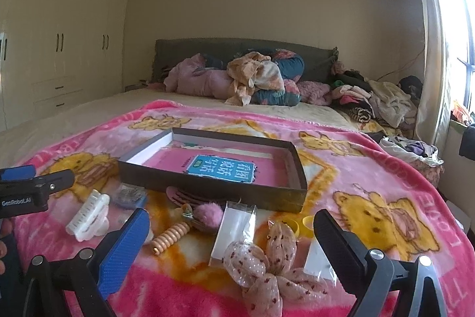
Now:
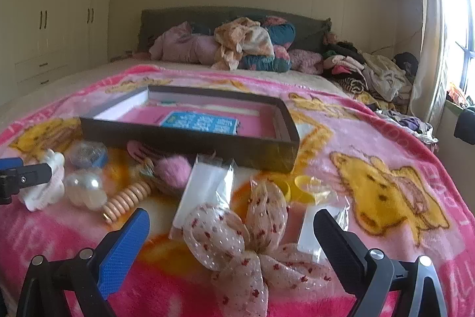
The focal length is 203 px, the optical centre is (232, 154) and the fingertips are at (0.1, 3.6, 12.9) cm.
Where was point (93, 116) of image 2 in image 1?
[128, 159]
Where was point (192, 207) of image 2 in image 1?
[228, 243]
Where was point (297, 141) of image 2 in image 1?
[306, 187]
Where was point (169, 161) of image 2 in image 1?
[206, 207]
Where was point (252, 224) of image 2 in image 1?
[271, 254]
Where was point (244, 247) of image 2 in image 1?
[265, 271]
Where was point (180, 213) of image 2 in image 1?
[217, 247]
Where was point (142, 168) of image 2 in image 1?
[182, 212]
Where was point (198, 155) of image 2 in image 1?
[228, 202]
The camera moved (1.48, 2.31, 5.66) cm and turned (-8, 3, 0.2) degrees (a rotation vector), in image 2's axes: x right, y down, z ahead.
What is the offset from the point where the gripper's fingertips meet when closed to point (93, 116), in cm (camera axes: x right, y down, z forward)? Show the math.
In image 1: (128, 159)
Lens distortion: too large to triangulate
Depth by eye ≈ 25.5 cm
Right of the camera ≈ -21.4 cm
Down from the camera ≈ -5.9 cm
Offset = (right, down, depth) - fingertips = (-21.4, -5.9, 25.5) - (0.1, 3.6, 12.9) = (-21.5, -9.5, 12.6) cm
Between the fingers? no
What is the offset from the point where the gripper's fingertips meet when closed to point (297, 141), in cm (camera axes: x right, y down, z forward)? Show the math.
In image 1: (306, 187)
Lens distortion: too large to triangulate
Depth by eye ≈ 22.2 cm
Right of the camera ≈ 7.5 cm
Down from the camera ≈ -1.5 cm
Offset = (right, down, depth) - fingertips = (7.5, -1.5, 22.2) - (0.1, 3.6, 12.9) = (7.4, -5.1, 9.3) cm
Between the fingers? no
